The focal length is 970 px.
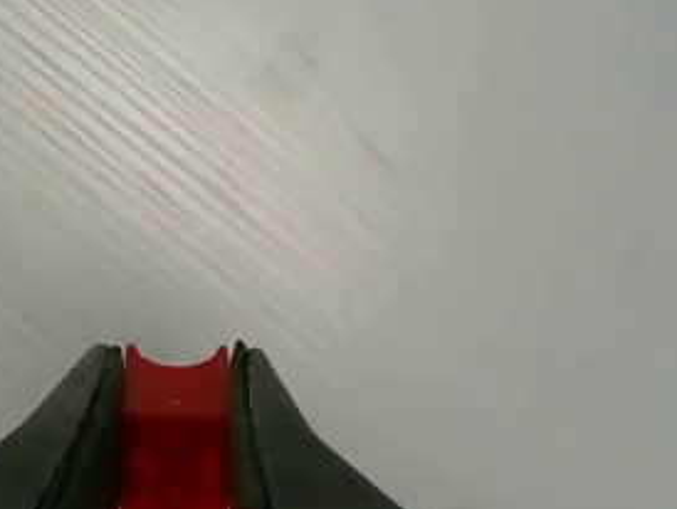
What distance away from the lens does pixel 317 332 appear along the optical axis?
0.250m

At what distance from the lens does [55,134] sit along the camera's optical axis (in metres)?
0.241

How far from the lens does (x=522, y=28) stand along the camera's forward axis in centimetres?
25.9

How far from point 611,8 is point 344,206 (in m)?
0.087

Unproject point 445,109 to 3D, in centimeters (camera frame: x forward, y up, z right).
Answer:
(25.6, 3.7, 2.7)

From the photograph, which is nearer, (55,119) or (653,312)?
(55,119)

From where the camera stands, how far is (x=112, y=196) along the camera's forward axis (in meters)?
0.243

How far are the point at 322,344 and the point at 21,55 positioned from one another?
0.107 metres

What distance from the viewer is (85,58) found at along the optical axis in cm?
24.2

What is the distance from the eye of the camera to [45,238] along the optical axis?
0.789 feet

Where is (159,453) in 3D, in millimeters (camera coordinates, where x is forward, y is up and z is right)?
(99, -21, -19)

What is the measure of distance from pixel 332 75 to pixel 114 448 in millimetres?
167

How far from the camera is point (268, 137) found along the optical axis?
249mm

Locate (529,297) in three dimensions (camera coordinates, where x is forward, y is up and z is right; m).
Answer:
(0.258, -0.011, 0.049)

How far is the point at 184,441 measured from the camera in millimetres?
104

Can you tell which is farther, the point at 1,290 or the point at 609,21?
the point at 609,21

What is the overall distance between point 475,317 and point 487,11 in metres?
0.079

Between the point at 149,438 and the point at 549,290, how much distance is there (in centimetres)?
17.2

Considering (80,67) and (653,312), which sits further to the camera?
(653,312)

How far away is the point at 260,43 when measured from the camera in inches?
9.79

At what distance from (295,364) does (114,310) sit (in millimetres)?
48
